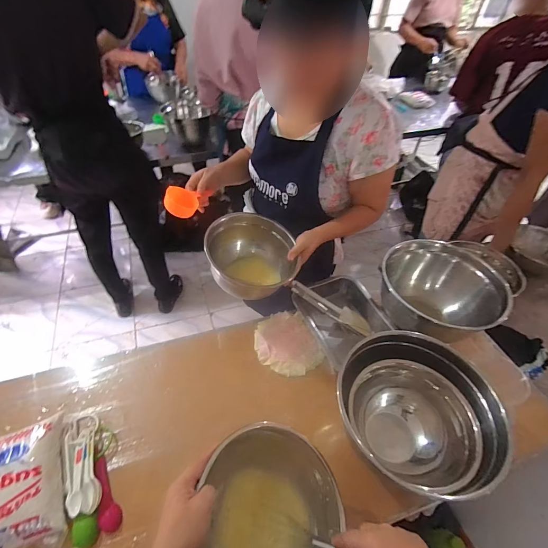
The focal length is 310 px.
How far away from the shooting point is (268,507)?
0.493m

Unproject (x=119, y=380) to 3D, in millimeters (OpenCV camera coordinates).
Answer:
(-337, 232, 649)

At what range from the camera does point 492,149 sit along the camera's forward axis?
1118 mm

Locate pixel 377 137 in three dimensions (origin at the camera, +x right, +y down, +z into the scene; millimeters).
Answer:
(207, -274, 641)

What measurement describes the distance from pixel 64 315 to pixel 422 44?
2.922m

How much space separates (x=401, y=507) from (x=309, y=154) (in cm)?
71.4

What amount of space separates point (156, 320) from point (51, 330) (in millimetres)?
541

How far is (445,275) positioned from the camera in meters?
0.752

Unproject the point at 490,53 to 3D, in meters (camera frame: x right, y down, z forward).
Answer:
(0.935, -0.955, 1.415)

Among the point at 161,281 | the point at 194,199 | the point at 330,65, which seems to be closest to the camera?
the point at 330,65

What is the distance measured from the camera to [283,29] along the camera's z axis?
25.55 inches

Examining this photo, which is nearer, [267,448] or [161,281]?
[267,448]

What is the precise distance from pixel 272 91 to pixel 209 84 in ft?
1.689

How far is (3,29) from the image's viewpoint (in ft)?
2.483

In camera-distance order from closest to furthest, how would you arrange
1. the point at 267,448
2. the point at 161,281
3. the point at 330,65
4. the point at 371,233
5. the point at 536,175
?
the point at 267,448 → the point at 330,65 → the point at 536,175 → the point at 161,281 → the point at 371,233

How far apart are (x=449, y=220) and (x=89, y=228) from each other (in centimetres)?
147.8

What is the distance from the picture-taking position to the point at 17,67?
31.60 inches

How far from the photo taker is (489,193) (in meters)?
1.189

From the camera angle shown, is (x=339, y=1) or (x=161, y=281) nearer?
(x=339, y=1)

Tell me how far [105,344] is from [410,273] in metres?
1.402

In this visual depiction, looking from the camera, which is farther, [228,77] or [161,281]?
[161,281]

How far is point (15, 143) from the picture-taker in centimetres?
134.1

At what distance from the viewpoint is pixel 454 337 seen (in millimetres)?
689
